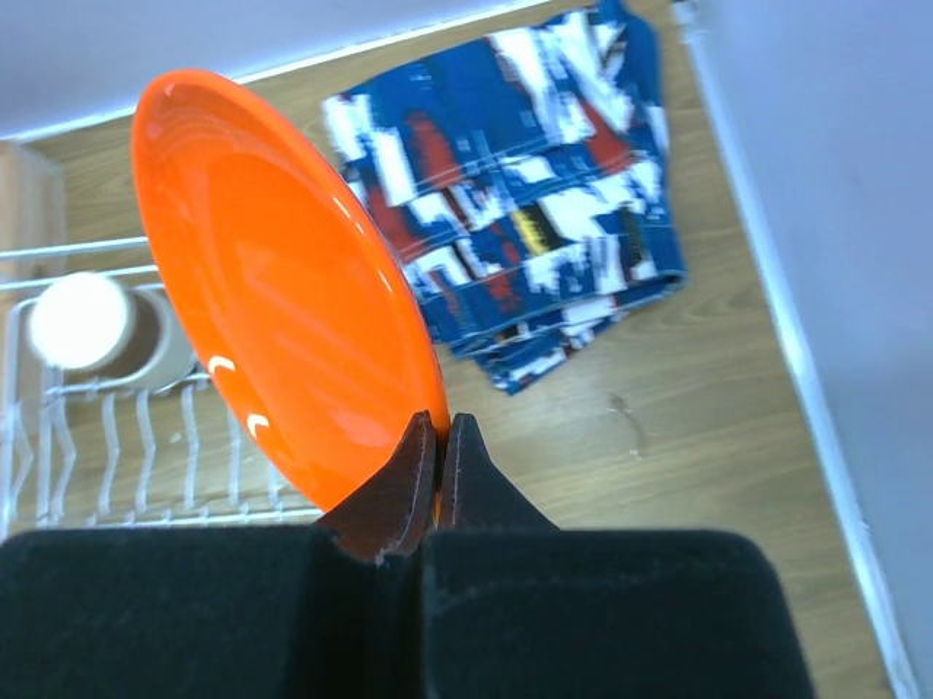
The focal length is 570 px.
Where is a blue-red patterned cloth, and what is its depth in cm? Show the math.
Location: (503, 156)
Edge pixels: (476, 41), (586, 342)
Size in the image = sqrt((586 - 476)^2 + (342 - 41)^2) = 320 px
Physical size ≈ 25.3 cm
Depth = focal length * physical size / size in the image = 570 * 25.3 / 320 = 45.1 cm
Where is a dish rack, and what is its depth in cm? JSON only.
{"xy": [102, 455], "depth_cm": 46.6}
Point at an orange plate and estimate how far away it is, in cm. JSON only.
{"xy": [296, 306], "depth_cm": 19.5}
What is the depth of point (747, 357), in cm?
42.9
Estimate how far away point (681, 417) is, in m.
0.427
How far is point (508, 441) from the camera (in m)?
0.436
